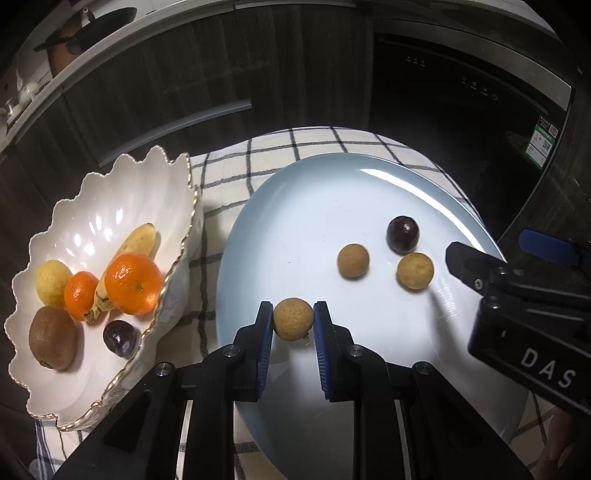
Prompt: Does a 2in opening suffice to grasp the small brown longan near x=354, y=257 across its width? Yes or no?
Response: Yes

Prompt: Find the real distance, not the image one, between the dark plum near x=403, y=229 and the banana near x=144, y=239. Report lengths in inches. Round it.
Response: 9in

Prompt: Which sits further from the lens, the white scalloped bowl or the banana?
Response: The white scalloped bowl

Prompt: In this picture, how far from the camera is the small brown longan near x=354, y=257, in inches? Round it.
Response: 6in

